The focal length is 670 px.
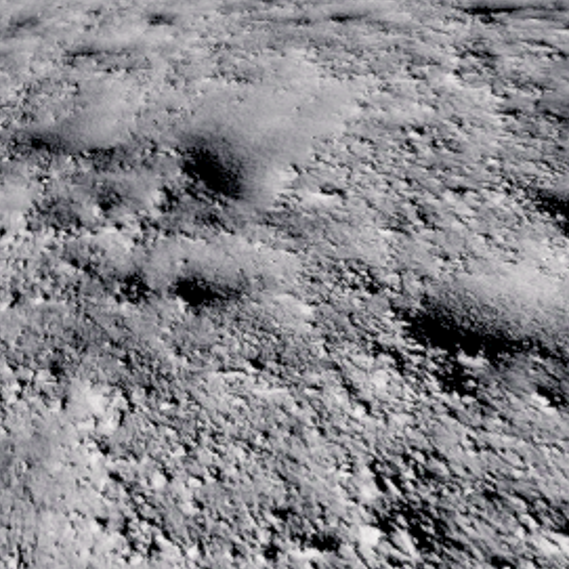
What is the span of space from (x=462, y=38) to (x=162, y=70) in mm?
2671

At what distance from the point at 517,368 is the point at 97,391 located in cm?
186

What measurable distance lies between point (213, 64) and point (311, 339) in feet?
12.8

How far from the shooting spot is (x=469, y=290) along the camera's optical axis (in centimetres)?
325

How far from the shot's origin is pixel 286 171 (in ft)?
14.6

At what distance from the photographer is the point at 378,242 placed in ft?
12.1

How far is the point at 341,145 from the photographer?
4598 millimetres

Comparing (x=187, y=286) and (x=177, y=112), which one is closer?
(x=187, y=286)

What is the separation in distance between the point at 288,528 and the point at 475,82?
3.72 meters

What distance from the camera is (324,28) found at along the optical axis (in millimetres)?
6482

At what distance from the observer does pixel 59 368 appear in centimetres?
324

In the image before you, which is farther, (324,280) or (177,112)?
(177,112)

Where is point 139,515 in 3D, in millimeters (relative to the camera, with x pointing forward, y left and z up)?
(2513, 560, -895)

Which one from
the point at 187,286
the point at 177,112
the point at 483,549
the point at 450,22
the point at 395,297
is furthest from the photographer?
the point at 450,22

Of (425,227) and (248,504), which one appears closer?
(248,504)

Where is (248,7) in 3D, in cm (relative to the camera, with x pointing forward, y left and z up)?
(750, 40, 298)

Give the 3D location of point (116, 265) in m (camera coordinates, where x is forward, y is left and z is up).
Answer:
(3.89, 0.98, 0.10)

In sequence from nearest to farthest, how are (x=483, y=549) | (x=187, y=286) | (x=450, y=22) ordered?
1. (x=483, y=549)
2. (x=187, y=286)
3. (x=450, y=22)

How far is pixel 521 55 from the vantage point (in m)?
5.19

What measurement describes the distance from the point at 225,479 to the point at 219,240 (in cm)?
171

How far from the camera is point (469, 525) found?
229cm

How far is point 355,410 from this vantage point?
2.77 metres

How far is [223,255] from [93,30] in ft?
17.4
